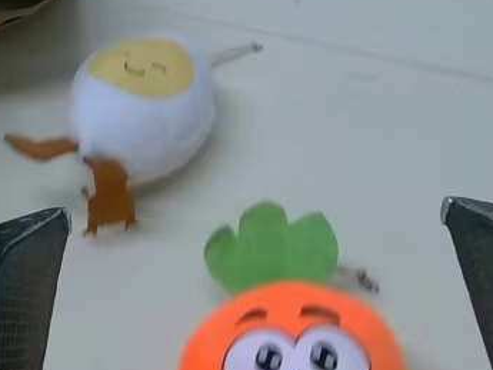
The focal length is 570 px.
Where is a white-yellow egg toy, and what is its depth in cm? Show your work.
Pixel: (143, 95)
Edges: (78, 70), (173, 171)
Apparent span = sqrt((173 - 78)**2 + (171 - 70)**2) = 139 px
True span ~ 5.9 cm
Depth = focal length * true span / apparent span = 570 * 5.9 / 139 = 24.2 cm
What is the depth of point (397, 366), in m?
0.146
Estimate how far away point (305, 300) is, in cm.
15.9
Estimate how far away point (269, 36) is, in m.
0.332
